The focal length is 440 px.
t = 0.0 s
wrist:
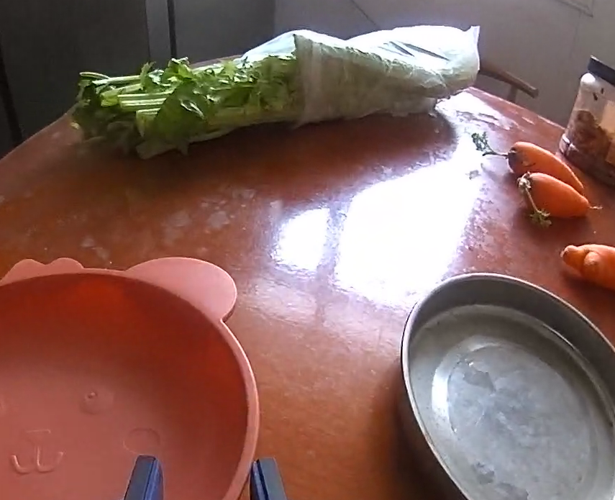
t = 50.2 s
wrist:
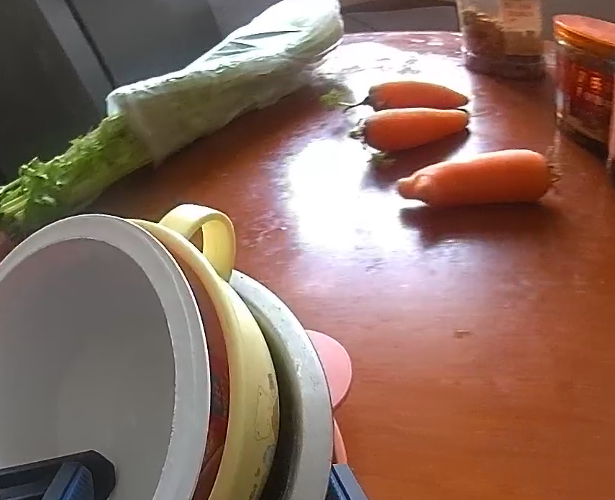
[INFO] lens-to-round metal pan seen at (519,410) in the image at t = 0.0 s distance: 179mm.
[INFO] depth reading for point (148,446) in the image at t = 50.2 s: 116mm.
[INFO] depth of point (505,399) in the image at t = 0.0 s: 182mm.
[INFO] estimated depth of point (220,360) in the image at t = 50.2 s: 91mm.
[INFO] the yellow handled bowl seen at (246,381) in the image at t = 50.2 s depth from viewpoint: 91mm.
